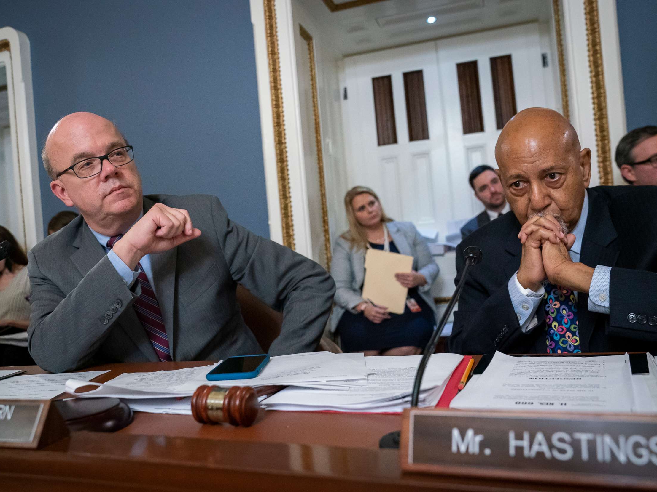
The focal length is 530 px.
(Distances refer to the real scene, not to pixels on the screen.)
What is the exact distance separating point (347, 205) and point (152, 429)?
3082mm

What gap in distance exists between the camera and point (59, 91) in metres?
3.83

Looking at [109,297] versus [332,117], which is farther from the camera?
[332,117]

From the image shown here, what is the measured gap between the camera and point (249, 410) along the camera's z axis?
2.27ft

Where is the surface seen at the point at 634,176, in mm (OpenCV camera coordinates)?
(1525, -349, 2634)

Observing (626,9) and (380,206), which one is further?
(380,206)

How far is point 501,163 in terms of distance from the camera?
4.33ft

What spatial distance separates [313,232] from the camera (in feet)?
11.4

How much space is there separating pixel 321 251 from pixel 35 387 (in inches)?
105

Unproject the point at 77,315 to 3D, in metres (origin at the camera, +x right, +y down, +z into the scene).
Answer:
(-0.57, 0.16, 1.18)

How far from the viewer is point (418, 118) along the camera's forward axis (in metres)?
4.35

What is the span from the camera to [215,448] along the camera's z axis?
58 centimetres

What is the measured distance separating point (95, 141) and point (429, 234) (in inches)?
124

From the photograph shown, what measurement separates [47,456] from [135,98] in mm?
3509

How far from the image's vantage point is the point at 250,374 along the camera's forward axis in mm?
882

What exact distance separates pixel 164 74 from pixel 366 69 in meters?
1.69

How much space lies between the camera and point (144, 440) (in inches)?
24.1

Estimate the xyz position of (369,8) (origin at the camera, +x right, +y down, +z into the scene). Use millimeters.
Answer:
(295, -1700, 3761)

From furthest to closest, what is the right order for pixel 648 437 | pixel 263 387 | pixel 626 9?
pixel 626 9 → pixel 263 387 → pixel 648 437

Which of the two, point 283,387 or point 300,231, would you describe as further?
point 300,231

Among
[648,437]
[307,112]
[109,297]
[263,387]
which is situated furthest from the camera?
[307,112]

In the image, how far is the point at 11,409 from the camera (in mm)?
650

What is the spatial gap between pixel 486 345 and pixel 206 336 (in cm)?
71
